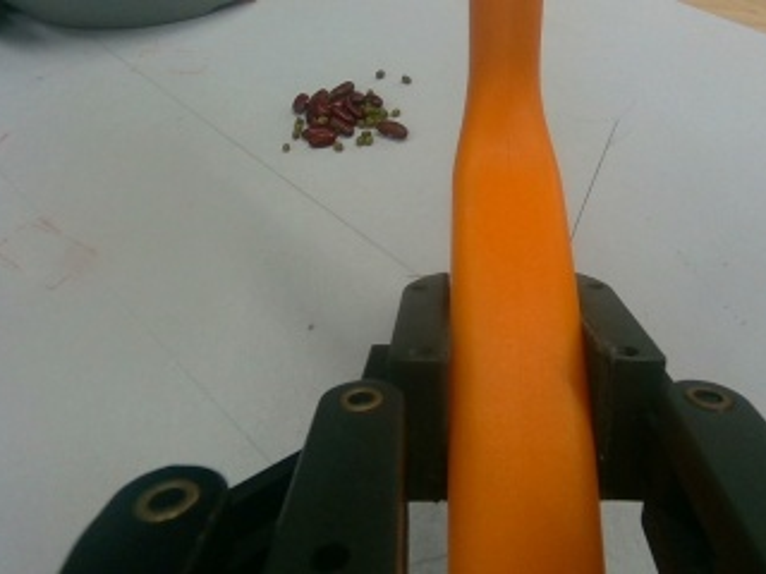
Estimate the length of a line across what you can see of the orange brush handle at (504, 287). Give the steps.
Physical span ≈ 2.2 cm
Opposite edges: (454, 289), (576, 285)
Span in pixels = √((576 − 454)² + (289 − 285)²) = 122 px
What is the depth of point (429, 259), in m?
0.23
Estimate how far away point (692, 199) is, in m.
0.25
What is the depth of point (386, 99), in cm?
29.6
